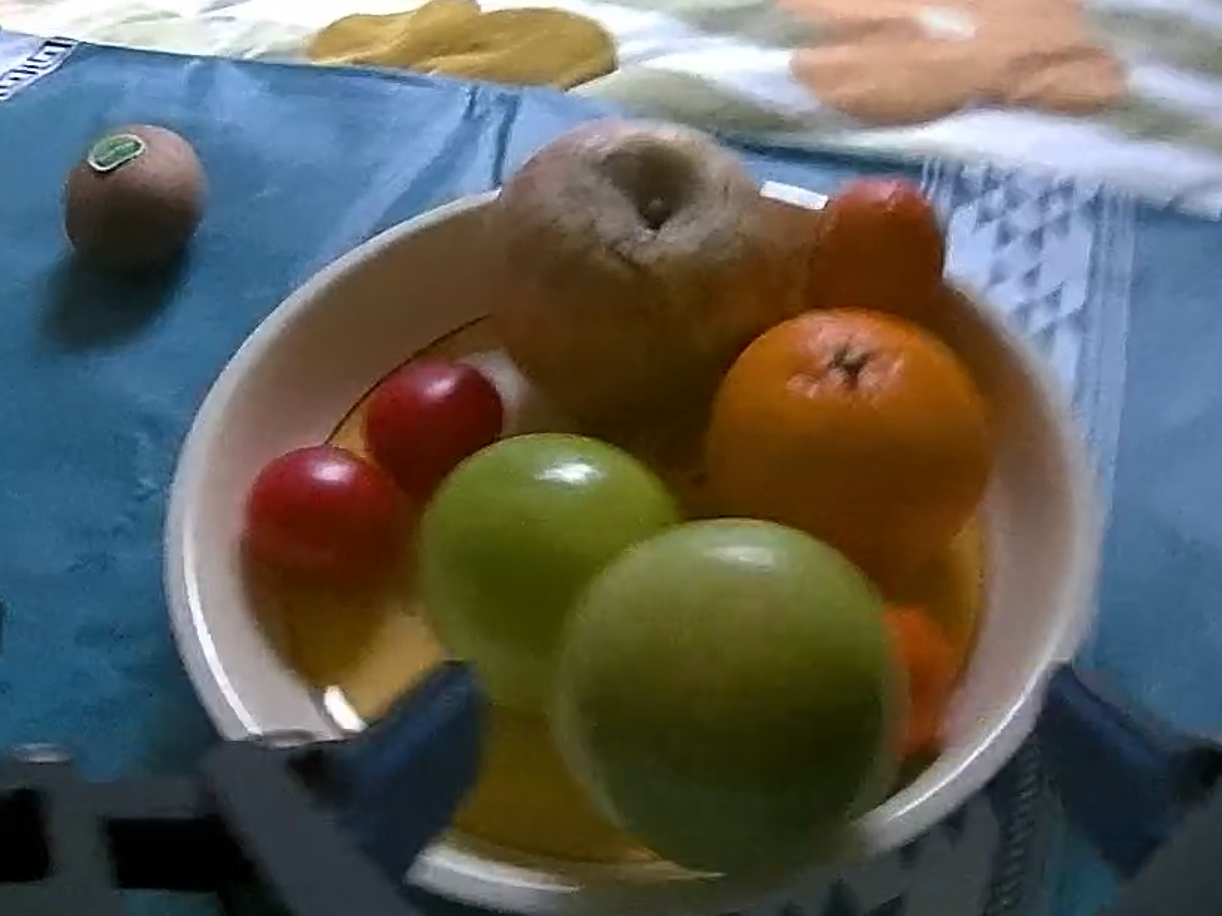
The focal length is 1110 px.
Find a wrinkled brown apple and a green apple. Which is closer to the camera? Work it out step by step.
Wrinkled brown apple: pixel (645, 253), depth ≈ 23.4 cm
Green apple: pixel (726, 708), depth ≈ 13.5 cm
Depths: 13.5 < 23.4
Closer to the camera: green apple
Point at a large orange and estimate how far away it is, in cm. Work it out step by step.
Pixel: (851, 434)
Opposite edges: (726, 377), (981, 492)
Apparent size = √((981 - 726)² + (492 - 377)²) = 280 px
Real size ≈ 5.8 cm
Distance = focal length · real size / apparent size = 1110 · 5.8 / 280 = 23.0 cm
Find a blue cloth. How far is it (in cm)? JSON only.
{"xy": [0, 426], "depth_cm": 27.4}
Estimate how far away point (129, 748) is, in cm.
20.9
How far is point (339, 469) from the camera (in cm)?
23.1
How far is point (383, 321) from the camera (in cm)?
28.0
